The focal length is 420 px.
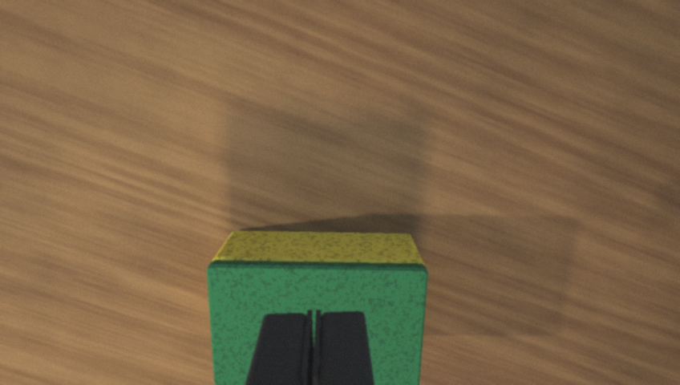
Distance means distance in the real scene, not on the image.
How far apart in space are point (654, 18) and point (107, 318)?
290mm

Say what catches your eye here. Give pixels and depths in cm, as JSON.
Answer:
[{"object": "sponge", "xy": [324, 284], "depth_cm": 16.6}]

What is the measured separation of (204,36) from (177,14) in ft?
0.046

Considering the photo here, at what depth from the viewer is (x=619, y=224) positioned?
204mm

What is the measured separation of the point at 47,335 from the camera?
21.8cm

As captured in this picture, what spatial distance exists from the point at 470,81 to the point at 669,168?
0.103 m

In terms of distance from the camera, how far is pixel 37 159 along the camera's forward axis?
0.194 m

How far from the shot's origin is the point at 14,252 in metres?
0.206

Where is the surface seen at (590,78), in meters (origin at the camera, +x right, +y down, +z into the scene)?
(0.110, -0.050, 0.186)

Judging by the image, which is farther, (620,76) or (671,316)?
(671,316)

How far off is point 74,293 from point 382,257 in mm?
157

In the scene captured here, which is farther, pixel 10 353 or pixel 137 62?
pixel 10 353

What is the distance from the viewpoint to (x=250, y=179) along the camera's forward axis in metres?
0.197

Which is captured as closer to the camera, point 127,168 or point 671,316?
point 127,168

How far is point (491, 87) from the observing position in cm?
18.7

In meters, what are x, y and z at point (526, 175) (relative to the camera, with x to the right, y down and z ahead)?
(0.087, -0.008, 0.197)

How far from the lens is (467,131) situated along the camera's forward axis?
19.2cm

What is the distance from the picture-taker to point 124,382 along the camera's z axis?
22.6 centimetres
